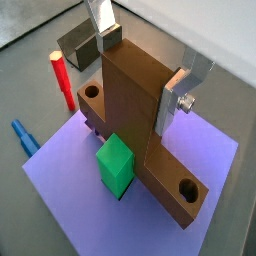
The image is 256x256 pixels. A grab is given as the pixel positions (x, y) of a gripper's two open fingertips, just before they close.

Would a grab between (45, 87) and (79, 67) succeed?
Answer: Yes

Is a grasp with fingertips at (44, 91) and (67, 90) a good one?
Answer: No

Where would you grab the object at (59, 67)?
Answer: [[50, 79], [72, 70]]

